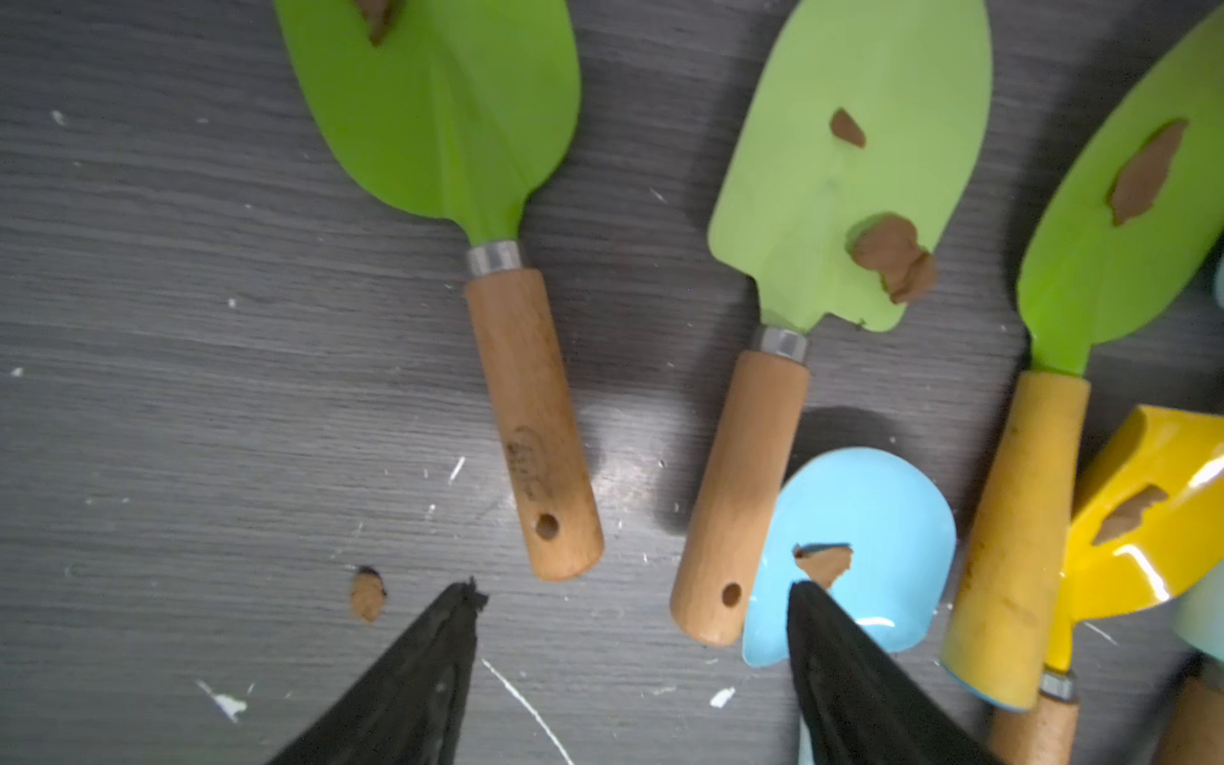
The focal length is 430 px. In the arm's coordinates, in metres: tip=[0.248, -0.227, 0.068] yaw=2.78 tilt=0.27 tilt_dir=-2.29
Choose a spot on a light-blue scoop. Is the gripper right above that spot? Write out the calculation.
Light-blue scoop: at (860, 500)
Spot straight below the gripper: (608, 490)
Offset right in the image ≈ 0.083 m
Offset up in the image ≈ -0.002 m
Image right, in the arm's axes = (cos(yaw), sin(yaw)) = (cos(2.78), sin(2.78)) = (-0.935, 0.354)
Image up, in the arm's axes = (-sin(yaw), cos(yaw)) = (-0.354, -0.935)
Move = offset right · image right + offset up · image up = 0.083 · (-0.935, 0.354) + (-0.002) · (-0.354, -0.935) = (-0.077, 0.031) m
Target = tip + move = (0.248, -0.227) + (-0.077, 0.031) = (0.171, -0.196) m
Length of the move = √((-0.077)² + 0.031²) = 0.083 m
Lined up (within 0.02 m)? 0.083 ≥ 0.02, so no
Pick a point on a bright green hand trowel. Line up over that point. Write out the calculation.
Bright green hand trowel: at (444, 109)
Spot straight below the gripper: (608, 490)
Offset right in the image ≈ -0.042 m
Offset up in the image ≈ 0.108 m
Image right, in the arm's axes = (cos(yaw), sin(yaw)) = (cos(2.78), sin(2.78)) = (-0.935, 0.354)
Image up, in the arm's axes = (-sin(yaw), cos(yaw)) = (-0.354, -0.935)
Move = offset right · image right + offset up · image up = -0.042 · (-0.935, 0.354) + 0.108 · (-0.354, -0.935) = (0.001, -0.116) m
Target = tip + move = (0.248, -0.227) + (0.001, -0.116) = (0.249, -0.343) m
Length of the move = √(0.001² + (-0.116)²) = 0.116 m
Lined up before the move (within 0.02 m)? 0.116 ≥ 0.02, so no
